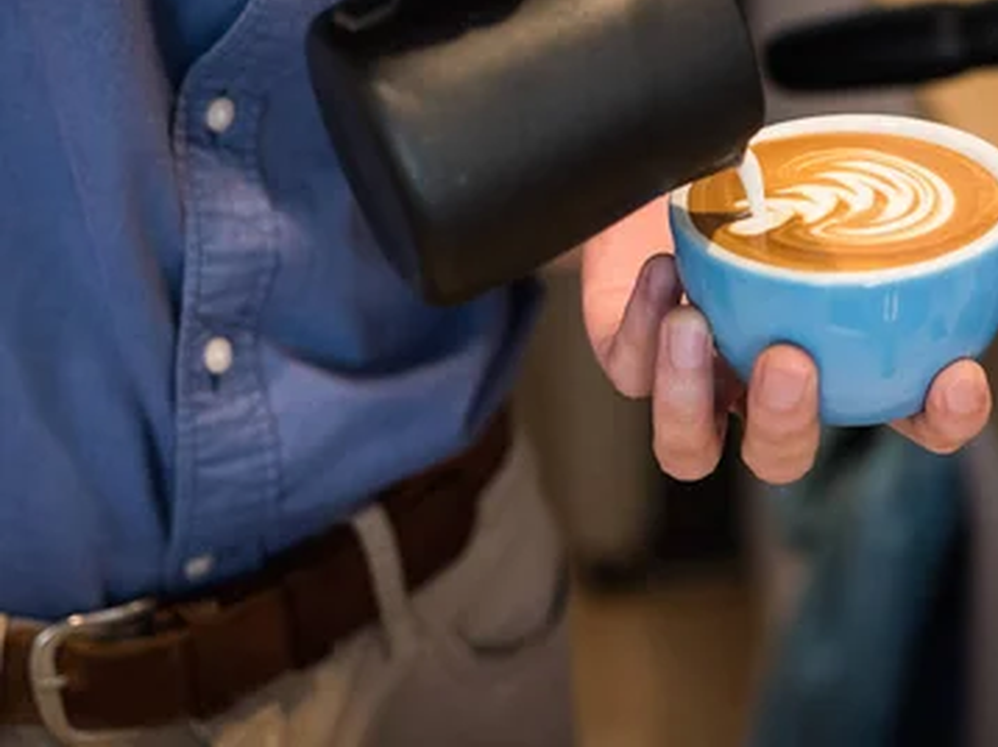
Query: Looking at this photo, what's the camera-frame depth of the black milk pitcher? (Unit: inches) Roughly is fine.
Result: Around 36 in.
